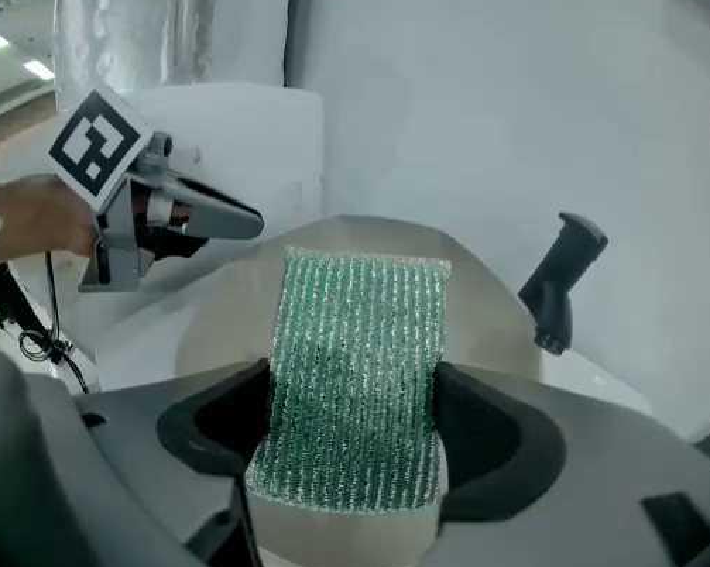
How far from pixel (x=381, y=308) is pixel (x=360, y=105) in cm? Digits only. 36
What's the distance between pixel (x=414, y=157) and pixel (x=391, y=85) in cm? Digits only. 12
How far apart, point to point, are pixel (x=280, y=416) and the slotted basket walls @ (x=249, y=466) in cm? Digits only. Not in the image.
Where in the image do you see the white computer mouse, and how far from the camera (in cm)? Not visible.
